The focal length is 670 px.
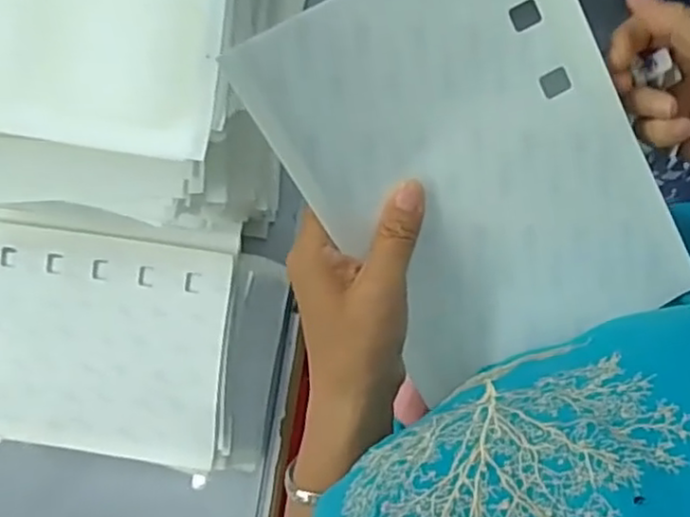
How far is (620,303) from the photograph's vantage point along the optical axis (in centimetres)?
35.4

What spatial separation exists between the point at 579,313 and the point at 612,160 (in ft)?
0.284

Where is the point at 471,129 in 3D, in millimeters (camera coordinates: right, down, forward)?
(68, -67, 341)

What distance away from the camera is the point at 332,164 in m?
0.343

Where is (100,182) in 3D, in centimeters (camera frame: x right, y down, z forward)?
(-15.0, -5.1, 47.9)

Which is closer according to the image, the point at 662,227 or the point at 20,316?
the point at 662,227

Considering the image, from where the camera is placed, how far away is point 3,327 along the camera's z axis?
588 mm

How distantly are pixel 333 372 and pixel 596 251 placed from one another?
153mm

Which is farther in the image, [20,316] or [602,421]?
[20,316]

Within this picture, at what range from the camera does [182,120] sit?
40.9cm

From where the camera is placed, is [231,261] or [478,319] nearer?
[478,319]

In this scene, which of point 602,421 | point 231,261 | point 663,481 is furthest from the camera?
point 231,261

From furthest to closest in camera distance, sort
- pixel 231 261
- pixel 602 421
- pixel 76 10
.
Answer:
1. pixel 231 261
2. pixel 76 10
3. pixel 602 421

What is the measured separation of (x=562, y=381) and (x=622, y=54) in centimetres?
17.2

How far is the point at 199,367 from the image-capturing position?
545 mm

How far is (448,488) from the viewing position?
0.832ft

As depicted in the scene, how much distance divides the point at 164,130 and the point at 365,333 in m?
0.174

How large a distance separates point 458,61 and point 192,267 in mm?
292

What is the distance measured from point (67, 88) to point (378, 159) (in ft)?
0.639

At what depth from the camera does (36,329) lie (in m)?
0.583

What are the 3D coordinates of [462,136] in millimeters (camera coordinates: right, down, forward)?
(63, -63, 342)

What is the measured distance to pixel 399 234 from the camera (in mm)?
337

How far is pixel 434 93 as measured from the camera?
336 mm
